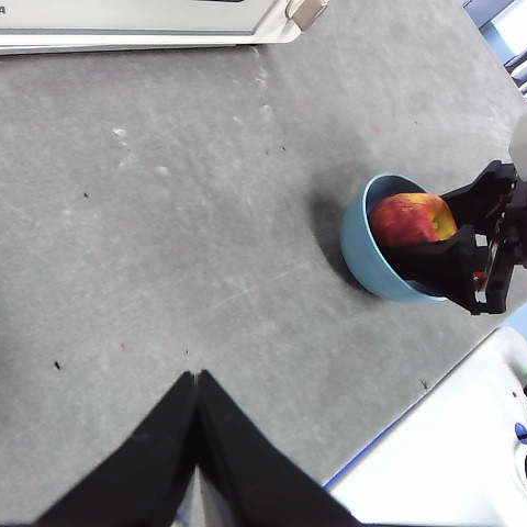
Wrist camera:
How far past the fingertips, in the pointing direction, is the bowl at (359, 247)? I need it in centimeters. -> About 28.7 centimeters, forward only.
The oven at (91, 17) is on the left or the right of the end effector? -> Left, judging by the image.
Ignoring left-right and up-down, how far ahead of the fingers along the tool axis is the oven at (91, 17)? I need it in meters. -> Something like 0.295 meters.
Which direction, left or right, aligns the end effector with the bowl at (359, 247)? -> Right, judging by the image.
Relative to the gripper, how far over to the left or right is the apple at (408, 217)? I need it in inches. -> 6.8 inches right, approximately.
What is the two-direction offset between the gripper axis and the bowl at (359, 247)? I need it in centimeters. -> It's 13.3 centimeters right and 6.1 centimeters down.
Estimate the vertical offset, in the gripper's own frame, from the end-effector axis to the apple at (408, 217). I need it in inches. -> Shift 1.4 inches down.
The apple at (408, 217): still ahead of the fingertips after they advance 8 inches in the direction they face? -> yes
